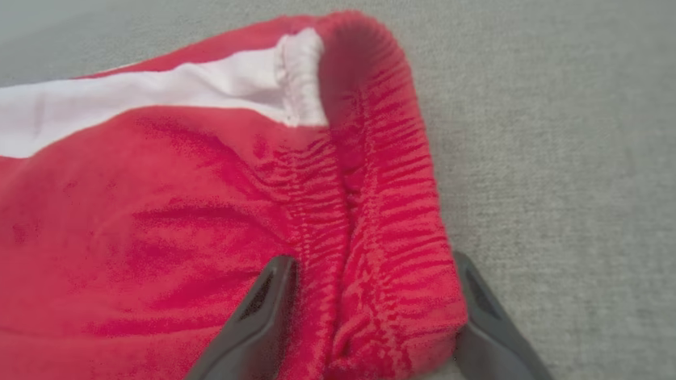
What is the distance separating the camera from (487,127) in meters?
0.11

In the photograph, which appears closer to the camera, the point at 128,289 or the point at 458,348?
the point at 458,348

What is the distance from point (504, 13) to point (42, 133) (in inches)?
6.94

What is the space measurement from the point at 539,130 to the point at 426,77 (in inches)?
1.69

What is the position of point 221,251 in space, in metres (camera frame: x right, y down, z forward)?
(-0.031, 0.017, 0.107)

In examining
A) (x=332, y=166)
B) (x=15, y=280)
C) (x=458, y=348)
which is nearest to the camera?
(x=458, y=348)

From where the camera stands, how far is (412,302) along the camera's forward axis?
7.9cm

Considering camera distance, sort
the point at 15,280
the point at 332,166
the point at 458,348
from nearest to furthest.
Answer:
1. the point at 458,348
2. the point at 332,166
3. the point at 15,280

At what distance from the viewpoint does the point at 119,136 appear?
4.88 inches

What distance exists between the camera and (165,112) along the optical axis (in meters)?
0.12

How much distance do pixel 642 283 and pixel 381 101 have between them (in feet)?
0.23

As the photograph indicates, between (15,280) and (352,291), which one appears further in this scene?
(15,280)

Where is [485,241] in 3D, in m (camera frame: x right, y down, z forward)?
(0.034, 0.012, 0.089)

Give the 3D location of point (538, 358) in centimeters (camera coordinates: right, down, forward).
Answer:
(3.6, 3.0, 6.8)

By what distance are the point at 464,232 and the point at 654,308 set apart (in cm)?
3.9

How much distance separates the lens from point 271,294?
87 mm

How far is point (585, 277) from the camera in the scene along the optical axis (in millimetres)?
78

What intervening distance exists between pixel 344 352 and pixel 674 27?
0.13m

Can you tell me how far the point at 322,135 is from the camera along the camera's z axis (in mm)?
98

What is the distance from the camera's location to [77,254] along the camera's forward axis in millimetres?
123

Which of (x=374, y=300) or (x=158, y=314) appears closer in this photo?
(x=374, y=300)

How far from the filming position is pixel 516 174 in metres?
0.10

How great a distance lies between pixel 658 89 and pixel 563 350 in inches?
3.00
